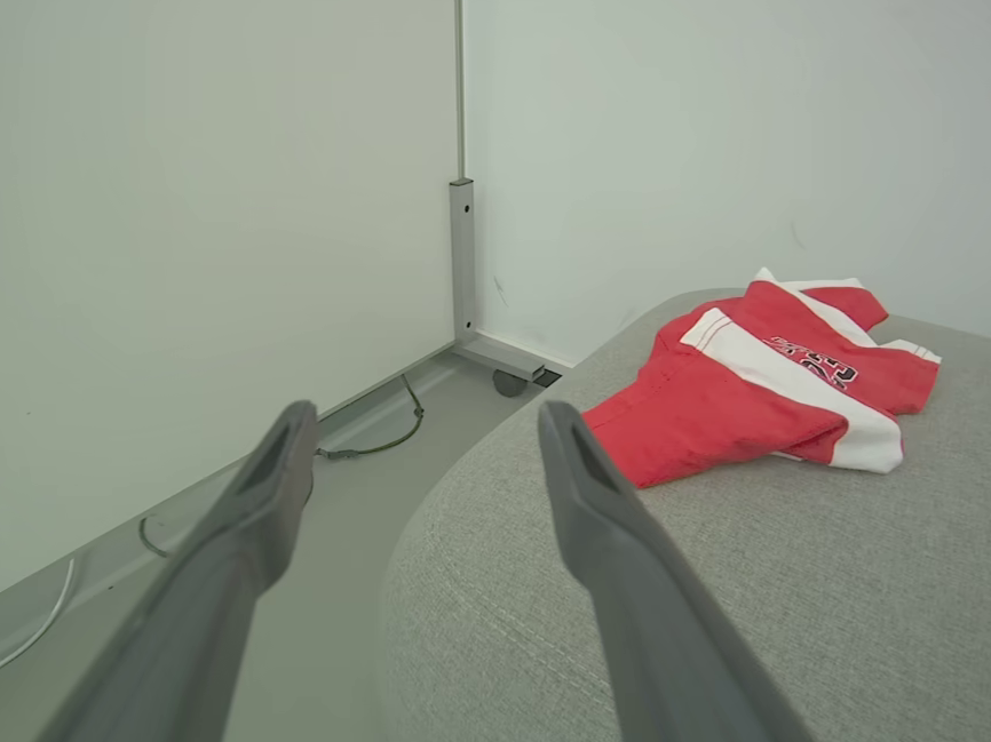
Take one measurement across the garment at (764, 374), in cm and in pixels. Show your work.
Actual size ≈ 19.9 cm
Edge pixels: (635, 382), (937, 364)
Size in pixels = √((937 - 635)² + (382 - 364)²) = 303 px
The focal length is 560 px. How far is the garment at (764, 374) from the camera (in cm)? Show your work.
Distance from the camera = focal length × actual size / size in pixels = 560 × 19.9 / 303 = 36.8 cm
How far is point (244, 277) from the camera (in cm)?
70.3
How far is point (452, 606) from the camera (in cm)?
30.7
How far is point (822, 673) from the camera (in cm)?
22.5
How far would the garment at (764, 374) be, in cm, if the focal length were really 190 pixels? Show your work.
Distance from the camera = focal length × actual size / size in pixels = 190 × 19.9 / 303 = 12.5 cm
